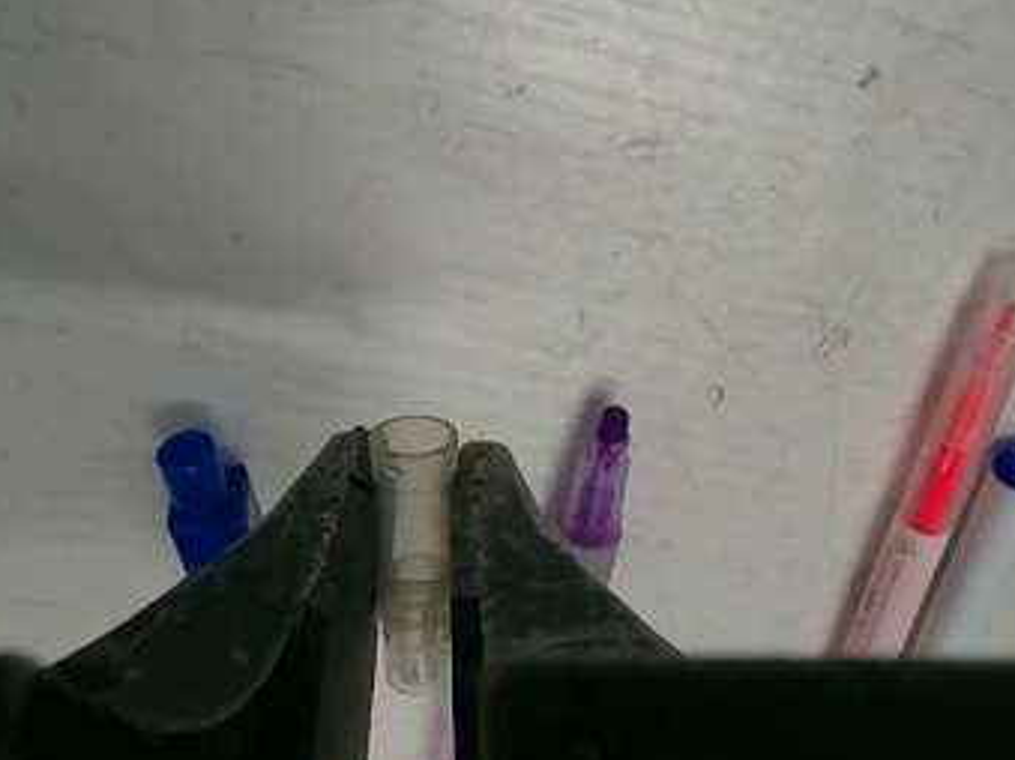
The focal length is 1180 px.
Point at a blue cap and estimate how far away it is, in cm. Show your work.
Position in the image: (205, 486)
Opposite edges: (173, 504), (247, 490)
Size in the image = √((247 - 173)² + (504 - 490)²) = 75 px
Physical size ≈ 1.1 cm
Distance = focal length × physical size / size in the image = 1180 × 1.1 / 75 = 17.3 cm
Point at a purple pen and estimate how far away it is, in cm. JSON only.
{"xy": [591, 519], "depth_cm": 19.0}
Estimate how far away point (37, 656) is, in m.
0.203
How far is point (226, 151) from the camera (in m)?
0.152
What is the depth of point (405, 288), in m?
0.168
